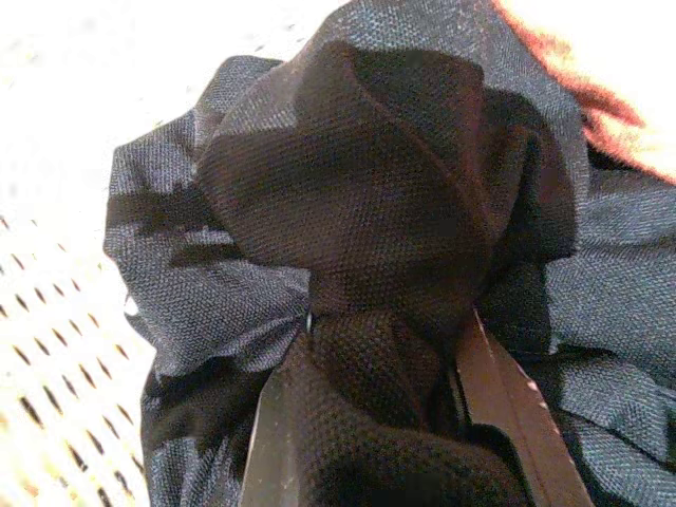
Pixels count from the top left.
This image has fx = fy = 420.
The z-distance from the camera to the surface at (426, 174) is 9.3 centimeters.
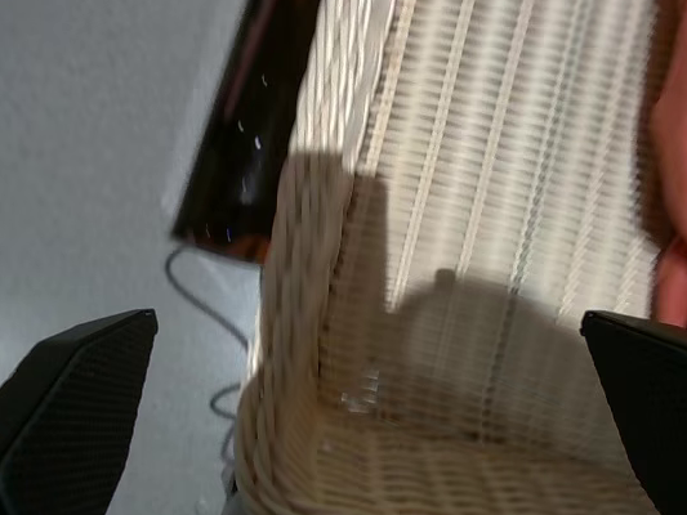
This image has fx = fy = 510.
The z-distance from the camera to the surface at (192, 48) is 53.7 centimeters.
